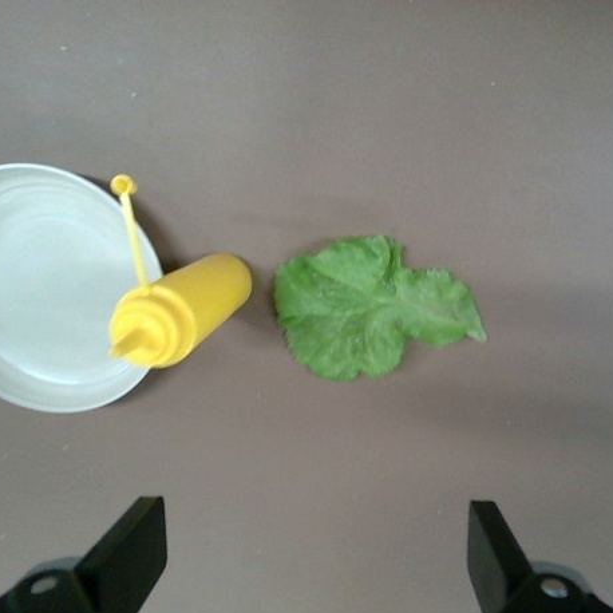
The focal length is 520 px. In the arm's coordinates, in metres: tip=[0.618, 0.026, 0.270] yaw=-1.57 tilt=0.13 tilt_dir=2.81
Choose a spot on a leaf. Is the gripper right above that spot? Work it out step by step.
Leaf: pixel (349, 307)
Spot straight below the gripper: (351, 323)
Gap right in the image ≈ -0.001 m
Gap up in the image ≈ 0.014 m
Image right, in the arm's axes = (cos(yaw), sin(yaw)) = (cos(-1.57), sin(-1.57)) = (0.001, -1.000)
Image up, in the arm's axes = (-sin(yaw), cos(yaw)) = (1.000, 0.001)
Move = gap right × image right + gap up × image up = -0.001 × (0.001, -1.000) + 0.014 × (1.000, 0.001) = (0.014, 0.001) m
New position = tip + move = (0.618, 0.026) + (0.014, 0.001) = (0.632, 0.027) m
Length of the move = √(0.014² + 0.001²) = 0.014 m
Lined up (within 0.02 m)? 0.014 < 0.02, so yes
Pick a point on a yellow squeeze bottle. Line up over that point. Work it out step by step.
Yellow squeeze bottle: pixel (162, 317)
Spot straight below the gripper: (351, 323)
Gap right in the image ≈ -0.095 m
Gap up in the image ≈ 0.037 m
Image right, in the arm's axes = (cos(yaw), sin(yaw)) = (cos(-1.57), sin(-1.57)) = (0.001, -1.000)
Image up, in the arm's axes = (-sin(yaw), cos(yaw)) = (1.000, 0.001)
Move = gap right × image right + gap up × image up = -0.095 × (0.001, -1.000) + 0.037 × (1.000, 0.001) = (0.037, 0.095) m
New position = tip + move = (0.618, 0.026) + (0.037, 0.095) = (0.655, 0.121) m
Length of the move = √(0.037² + 0.095²) = 0.102 m
Lined up before the move (within 0.02 m)? 0.102 ≥ 0.02, so no
